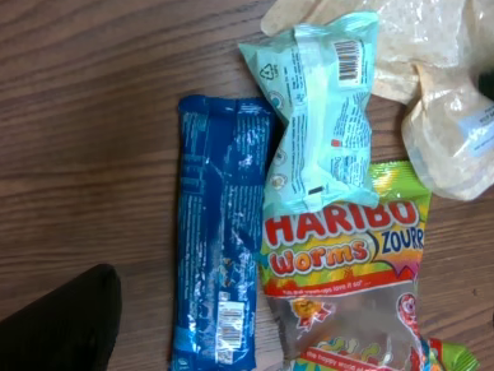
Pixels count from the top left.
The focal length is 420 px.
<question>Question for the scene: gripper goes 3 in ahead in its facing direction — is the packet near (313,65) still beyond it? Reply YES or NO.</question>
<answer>YES</answer>
